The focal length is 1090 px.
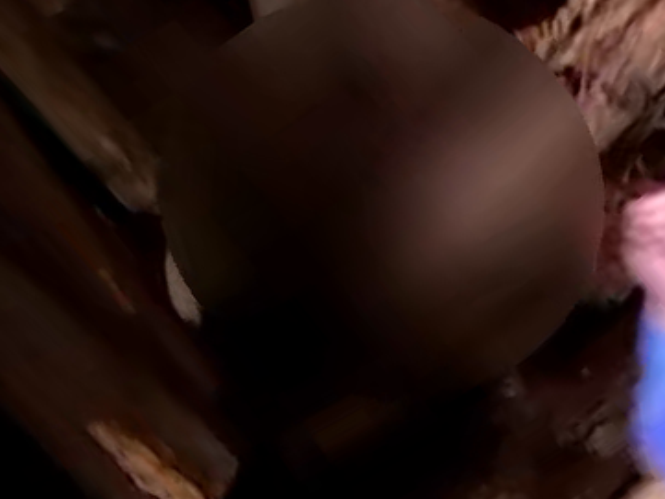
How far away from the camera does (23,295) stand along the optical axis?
0.806 m

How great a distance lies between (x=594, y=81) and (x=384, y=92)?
27.3 cm

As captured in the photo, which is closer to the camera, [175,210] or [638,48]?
[638,48]

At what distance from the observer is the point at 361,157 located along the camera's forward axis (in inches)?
43.10

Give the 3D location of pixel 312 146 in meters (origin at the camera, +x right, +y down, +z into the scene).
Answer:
(-0.020, -0.102, 1.079)

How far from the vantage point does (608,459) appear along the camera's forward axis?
866 mm

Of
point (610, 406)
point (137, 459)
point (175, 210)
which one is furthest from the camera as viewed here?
point (175, 210)

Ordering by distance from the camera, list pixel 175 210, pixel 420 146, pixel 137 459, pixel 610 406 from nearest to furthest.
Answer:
pixel 137 459 < pixel 610 406 < pixel 175 210 < pixel 420 146

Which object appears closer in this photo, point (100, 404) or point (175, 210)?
point (100, 404)

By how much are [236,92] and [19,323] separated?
342mm

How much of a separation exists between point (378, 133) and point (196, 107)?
0.631ft

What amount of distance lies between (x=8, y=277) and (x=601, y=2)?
1.732 ft

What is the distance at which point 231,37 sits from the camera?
1029 mm

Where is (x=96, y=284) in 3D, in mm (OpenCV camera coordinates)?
(-199, 30, 920)

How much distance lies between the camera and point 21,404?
805 millimetres

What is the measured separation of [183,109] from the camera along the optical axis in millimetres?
1012

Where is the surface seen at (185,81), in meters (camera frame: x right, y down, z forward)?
(-0.136, -0.154, 1.006)

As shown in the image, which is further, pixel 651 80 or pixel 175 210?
pixel 175 210

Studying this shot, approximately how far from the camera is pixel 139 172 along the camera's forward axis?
988mm

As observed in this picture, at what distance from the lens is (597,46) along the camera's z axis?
854 millimetres

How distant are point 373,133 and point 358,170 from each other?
4.0 centimetres

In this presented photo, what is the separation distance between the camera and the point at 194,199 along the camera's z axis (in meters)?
1.031

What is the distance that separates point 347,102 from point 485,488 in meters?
0.399
